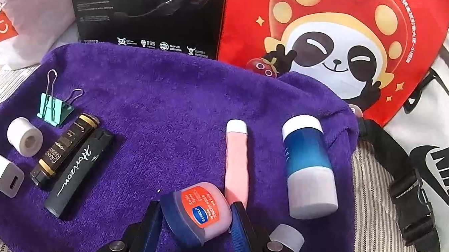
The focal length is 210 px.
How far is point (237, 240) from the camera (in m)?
0.095
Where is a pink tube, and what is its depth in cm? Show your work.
Pixel: (237, 161)
Edges: (225, 163), (248, 163)
Size in the image = 248 - 225 = 23 px
True size ~ 1.6 cm
Depth = focal length * true size / size in the image = 210 * 1.6 / 23 = 14.6 cm
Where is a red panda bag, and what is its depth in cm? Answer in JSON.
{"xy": [335, 11], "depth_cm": 11.1}
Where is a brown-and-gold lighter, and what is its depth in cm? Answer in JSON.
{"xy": [66, 149], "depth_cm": 14.4}
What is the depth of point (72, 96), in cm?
19.1
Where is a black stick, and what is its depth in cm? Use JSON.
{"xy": [79, 173], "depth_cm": 13.3}
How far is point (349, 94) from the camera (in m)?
0.167
